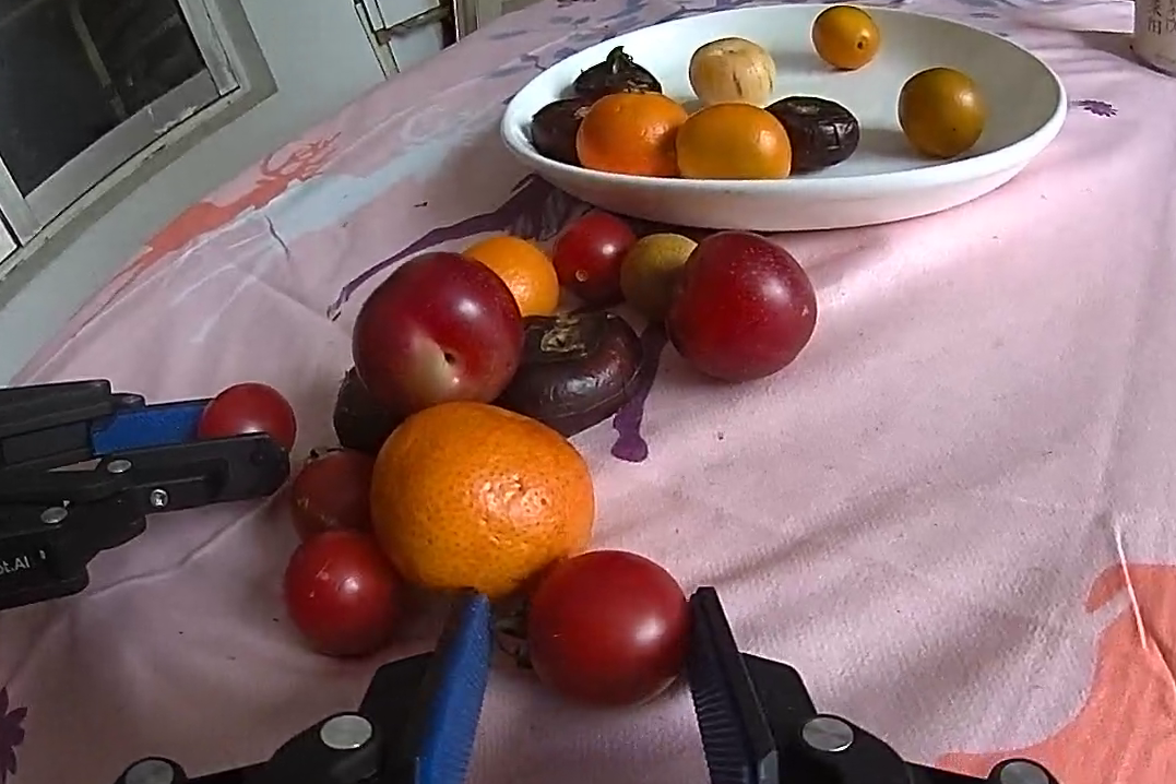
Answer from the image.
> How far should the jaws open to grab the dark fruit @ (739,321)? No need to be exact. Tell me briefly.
Close to 0.04 meters.
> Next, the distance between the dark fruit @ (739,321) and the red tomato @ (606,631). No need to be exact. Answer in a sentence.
My estimate is 0.09 meters.
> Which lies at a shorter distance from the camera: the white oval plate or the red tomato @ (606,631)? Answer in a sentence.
The nearer one is the red tomato.
